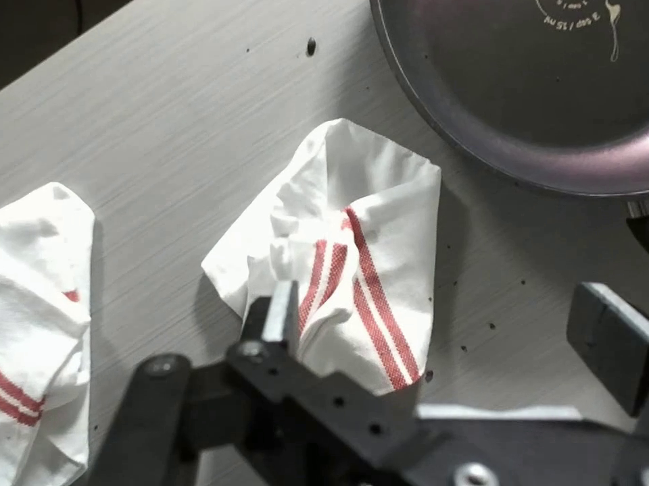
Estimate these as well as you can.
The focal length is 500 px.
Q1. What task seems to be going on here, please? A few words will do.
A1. Possibly picking up or wiping with a cloth

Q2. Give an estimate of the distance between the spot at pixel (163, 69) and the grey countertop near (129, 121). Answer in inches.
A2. around 1.9 inches

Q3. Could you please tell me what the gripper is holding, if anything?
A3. Nothing appears to be held.

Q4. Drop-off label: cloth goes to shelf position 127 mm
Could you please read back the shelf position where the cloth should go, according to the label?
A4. 127 mm

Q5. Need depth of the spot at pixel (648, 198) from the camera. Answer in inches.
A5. around 12.6 inches

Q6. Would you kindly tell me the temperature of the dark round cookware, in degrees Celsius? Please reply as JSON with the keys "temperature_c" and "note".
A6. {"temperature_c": null, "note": "The temperature can't be told from the photo."}

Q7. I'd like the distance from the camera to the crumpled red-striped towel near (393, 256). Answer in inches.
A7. around 14.0 inches

